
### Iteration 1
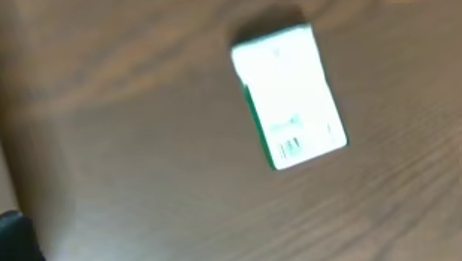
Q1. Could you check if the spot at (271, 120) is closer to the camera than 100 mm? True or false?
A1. false

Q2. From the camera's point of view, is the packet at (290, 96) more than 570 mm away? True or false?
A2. false


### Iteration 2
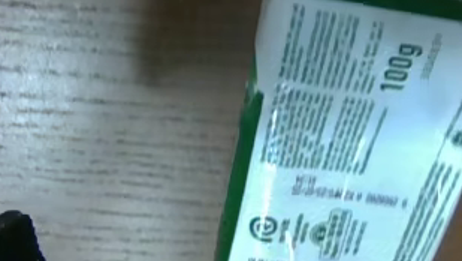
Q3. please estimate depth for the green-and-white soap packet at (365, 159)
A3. 107 mm

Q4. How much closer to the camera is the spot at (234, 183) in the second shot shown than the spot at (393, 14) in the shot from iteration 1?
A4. 239 mm

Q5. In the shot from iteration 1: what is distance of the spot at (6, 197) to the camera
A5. 316 mm

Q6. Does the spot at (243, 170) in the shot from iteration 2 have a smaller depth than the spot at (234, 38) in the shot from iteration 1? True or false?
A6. true

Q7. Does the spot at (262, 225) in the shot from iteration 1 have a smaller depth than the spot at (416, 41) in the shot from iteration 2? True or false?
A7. false

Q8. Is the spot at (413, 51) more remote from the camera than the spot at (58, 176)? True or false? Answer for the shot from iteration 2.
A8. false

